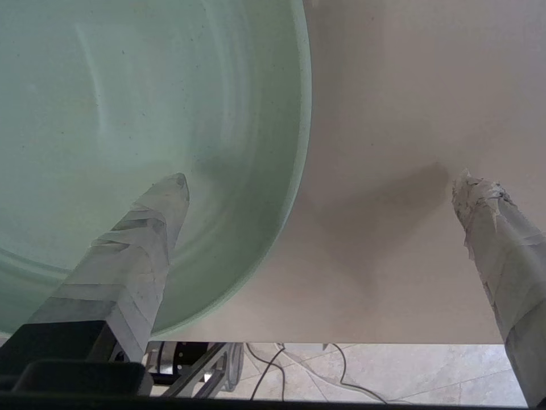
between point (x=67, y=215) and point (x=33, y=23) which is further from camera
point (x=67, y=215)
Check the photo: how much farther is point (x=82, y=167) than point (x=515, y=249)? No need to be exact.
71 mm
Can you measure the plate at (x=99, y=114) to point (x=67, y=215)? No need to be exact.
48 mm
Is the plate at (x=99, y=114) or is point (x=309, y=388) the farther one from the camera?
point (x=309, y=388)
Does the camera see point (x=261, y=369) at a greater distance than point (x=293, y=294)? (yes/no)
yes
In the actual world, point (x=309, y=388) is how far from point (x=515, y=249)? No need to be exact.
1569 mm
Quick check: how far is point (x=261, y=369) from point (x=293, y=294)? No need to be exact.
1437 mm
Tell me how far it is between point (x=82, y=167) and point (x=33, y=23). No need to be exact.
55 mm
